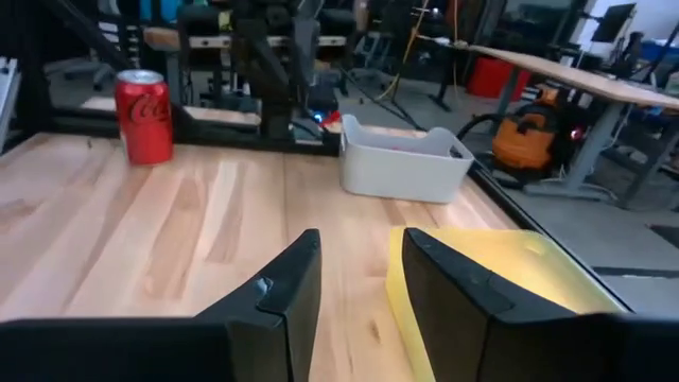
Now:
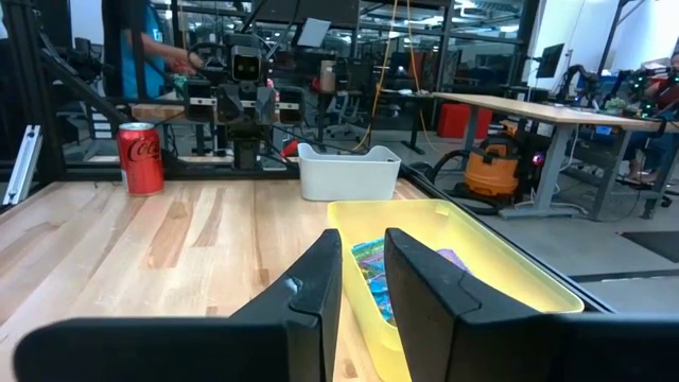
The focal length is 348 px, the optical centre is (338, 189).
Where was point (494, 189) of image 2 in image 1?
[523, 161]
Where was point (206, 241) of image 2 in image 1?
[223, 252]
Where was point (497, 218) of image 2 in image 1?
[520, 192]
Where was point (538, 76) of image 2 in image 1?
[594, 40]
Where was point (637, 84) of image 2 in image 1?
out of view
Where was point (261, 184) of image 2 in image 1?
[291, 160]
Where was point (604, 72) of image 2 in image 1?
[672, 43]
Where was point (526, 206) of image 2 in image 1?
[553, 184]
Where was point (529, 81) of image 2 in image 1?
[583, 44]
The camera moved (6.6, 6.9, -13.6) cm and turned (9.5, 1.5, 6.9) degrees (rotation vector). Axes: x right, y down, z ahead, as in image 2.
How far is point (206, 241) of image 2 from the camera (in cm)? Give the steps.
In image 1: (223, 252)
Lens distortion: small
With the camera's turn undone = (223, 252) rotated by (-9.5, -1.5, -6.9) degrees = (219, 330)
Disparity in y = 330 - 241 = 89 px
Pixels from centre = 330 - 189 = 141 px
Depth = (focal length * move down - pixels from centre * move ahead) / disparity = (348 * 6.9 - 141 * (-13.6)) / 89 = (2401.2 - (-1917.6)) / 89 = 4318.8 / 89 = 48.5 cm
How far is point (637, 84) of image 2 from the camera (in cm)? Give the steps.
In image 1: out of view, so can't triangulate
Depth ≈ 290.0 cm
